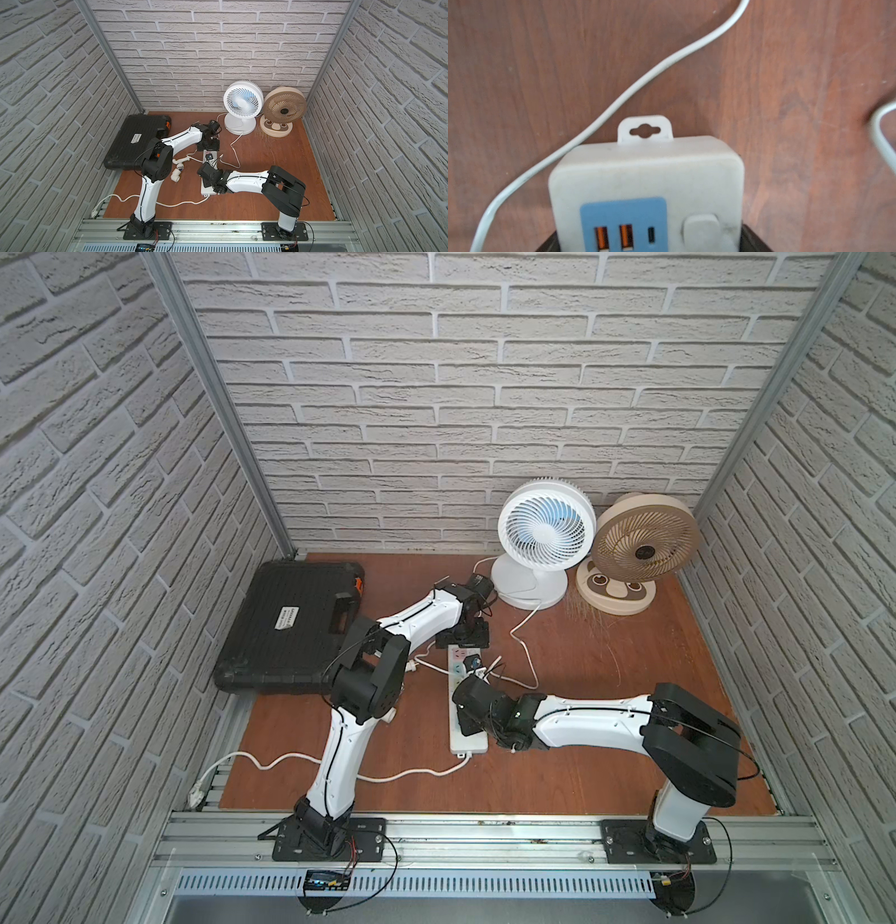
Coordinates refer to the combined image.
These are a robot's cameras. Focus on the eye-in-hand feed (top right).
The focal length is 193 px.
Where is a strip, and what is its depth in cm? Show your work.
Location: (648, 171)
Endpoints: (551, 202), (742, 202)
Apparent size = 742 - 551 = 191 px
Physical size ≈ 7.6 cm
Depth = focal length * physical size / apparent size = 193 * 7.6 / 191 = 7.7 cm
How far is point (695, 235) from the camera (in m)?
0.078
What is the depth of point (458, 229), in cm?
10.3
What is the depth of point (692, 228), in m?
0.077
